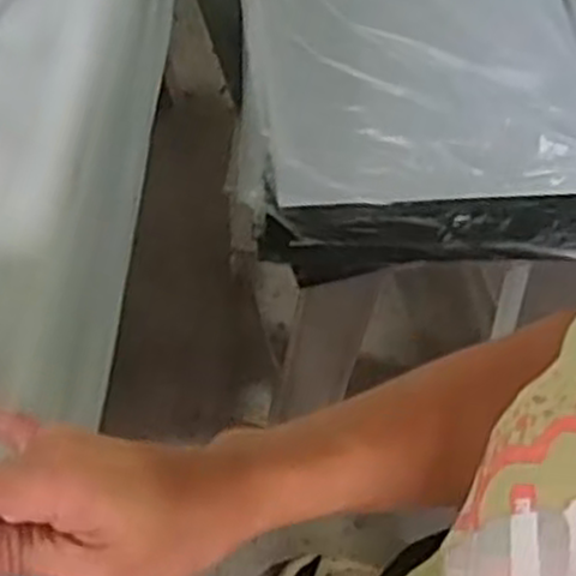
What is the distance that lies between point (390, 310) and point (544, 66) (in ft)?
1.766

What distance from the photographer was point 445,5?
108.0 centimetres

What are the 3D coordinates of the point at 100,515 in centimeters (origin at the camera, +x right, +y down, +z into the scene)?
(-6.3, 7.6, 30.9)

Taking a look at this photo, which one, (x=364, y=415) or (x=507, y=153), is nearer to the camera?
(x=364, y=415)

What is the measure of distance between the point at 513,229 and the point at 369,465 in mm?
598

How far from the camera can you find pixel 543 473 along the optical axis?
0.946 feet

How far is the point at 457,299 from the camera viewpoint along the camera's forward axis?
1485 millimetres

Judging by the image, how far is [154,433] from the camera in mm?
1320

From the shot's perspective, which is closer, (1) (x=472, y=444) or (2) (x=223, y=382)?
(1) (x=472, y=444)

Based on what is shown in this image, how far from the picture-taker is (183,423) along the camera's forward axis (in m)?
1.342

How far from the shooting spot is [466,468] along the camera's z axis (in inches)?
14.60

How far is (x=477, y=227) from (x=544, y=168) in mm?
105

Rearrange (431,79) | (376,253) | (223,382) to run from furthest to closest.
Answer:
1. (223,382)
2. (431,79)
3. (376,253)

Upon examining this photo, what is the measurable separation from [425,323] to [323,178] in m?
0.620

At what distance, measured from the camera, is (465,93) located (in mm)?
1004

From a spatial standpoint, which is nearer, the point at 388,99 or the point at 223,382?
the point at 388,99

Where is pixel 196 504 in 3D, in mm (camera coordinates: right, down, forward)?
(-33, 77, 329)

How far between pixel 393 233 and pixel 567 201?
183 mm

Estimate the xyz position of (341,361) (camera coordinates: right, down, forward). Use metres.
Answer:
(0.072, 0.099, 1.240)

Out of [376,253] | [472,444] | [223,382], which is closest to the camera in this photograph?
[472,444]

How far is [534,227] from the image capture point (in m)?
0.921

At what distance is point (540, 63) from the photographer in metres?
1.046

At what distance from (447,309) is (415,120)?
55.8cm
